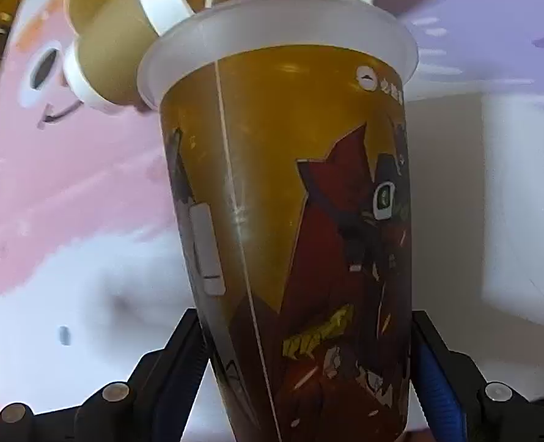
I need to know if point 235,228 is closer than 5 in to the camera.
yes
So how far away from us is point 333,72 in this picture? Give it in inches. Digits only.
3.0
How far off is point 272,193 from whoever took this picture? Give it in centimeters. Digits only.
7.7
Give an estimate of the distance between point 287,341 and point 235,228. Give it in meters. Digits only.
0.027
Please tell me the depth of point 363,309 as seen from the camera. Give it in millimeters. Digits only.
80
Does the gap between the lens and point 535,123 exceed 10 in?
no
